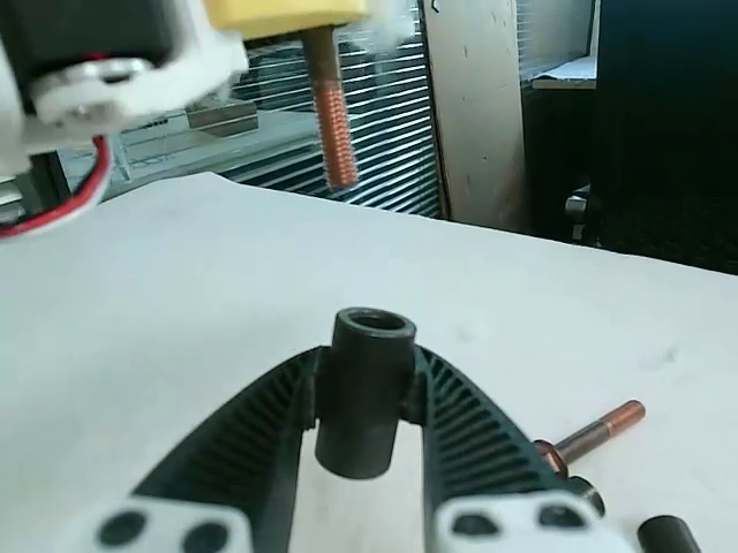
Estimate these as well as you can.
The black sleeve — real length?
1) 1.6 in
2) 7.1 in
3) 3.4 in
1)
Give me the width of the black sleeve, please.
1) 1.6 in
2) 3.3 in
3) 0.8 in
3)
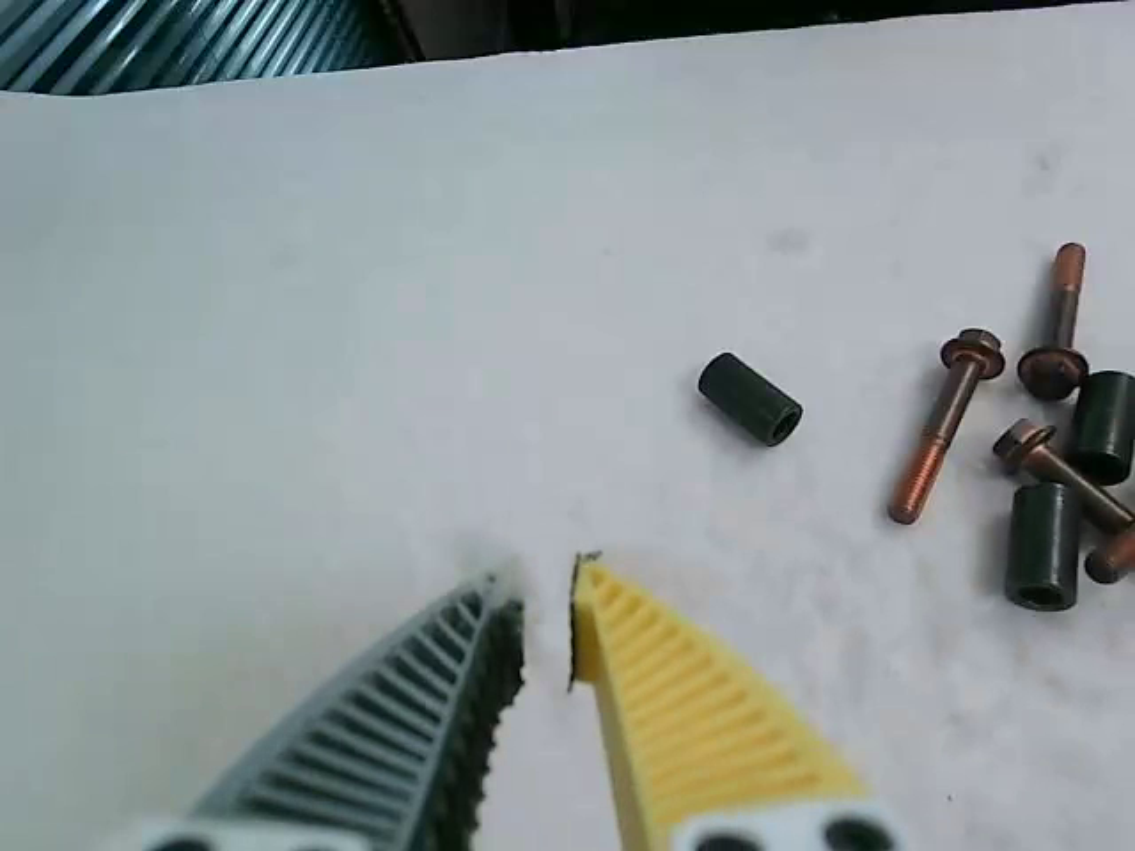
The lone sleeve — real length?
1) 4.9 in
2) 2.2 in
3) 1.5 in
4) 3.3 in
3)
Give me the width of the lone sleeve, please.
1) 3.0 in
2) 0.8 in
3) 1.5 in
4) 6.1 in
2)
